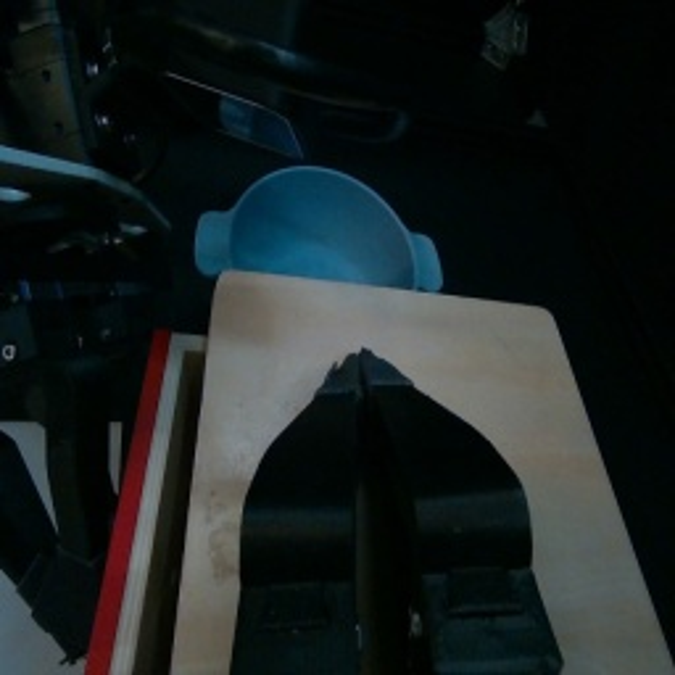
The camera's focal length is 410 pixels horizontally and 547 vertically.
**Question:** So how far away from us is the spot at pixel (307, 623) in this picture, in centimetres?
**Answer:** approx. 6.8 cm

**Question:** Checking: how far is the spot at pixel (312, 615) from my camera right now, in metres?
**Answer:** approx. 0.069 m

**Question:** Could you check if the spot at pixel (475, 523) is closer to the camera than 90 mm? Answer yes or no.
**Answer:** yes

